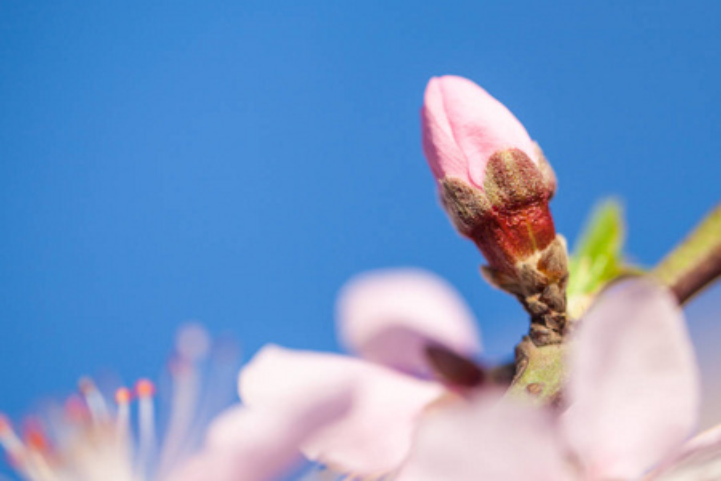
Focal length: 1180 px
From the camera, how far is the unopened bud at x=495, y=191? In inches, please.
Roughly 3.1 inches
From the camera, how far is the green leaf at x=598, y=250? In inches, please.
Roughly 3.7 inches
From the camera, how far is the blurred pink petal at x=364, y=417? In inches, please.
Roughly 3.3 inches
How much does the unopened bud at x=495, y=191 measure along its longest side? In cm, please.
Roughly 1.8 centimetres
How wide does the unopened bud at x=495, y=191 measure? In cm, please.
Roughly 0.7 centimetres
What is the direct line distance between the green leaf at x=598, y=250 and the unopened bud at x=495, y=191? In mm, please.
Roughly 19 millimetres
